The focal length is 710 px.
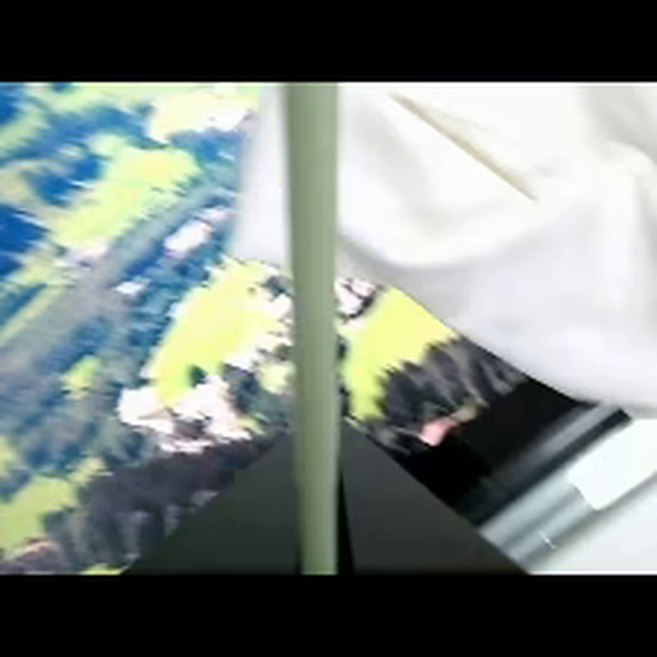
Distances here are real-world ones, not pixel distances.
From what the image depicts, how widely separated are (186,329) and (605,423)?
0.263 metres

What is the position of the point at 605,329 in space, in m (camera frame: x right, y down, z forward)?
(0.168, -0.006, 0.397)

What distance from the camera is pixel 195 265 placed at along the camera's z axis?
0.412 metres

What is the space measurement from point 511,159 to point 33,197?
0.265m

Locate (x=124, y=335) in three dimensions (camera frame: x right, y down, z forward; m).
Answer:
(-0.107, -0.002, 0.415)

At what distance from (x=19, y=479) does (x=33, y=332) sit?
9.2cm

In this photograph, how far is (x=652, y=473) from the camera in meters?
0.440

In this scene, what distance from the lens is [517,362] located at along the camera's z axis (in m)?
0.405

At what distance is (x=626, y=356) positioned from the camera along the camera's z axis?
399mm

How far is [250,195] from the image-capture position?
0.404m

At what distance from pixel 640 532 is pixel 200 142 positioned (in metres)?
0.362

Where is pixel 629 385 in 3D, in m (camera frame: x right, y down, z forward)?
(0.184, 0.026, 0.402)

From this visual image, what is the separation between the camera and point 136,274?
1.351 ft

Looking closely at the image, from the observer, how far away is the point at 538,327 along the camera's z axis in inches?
15.40

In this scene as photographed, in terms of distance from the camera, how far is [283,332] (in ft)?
1.374

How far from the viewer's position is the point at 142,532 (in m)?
0.436

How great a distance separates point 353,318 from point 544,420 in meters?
0.134

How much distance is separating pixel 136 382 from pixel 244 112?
0.558 ft
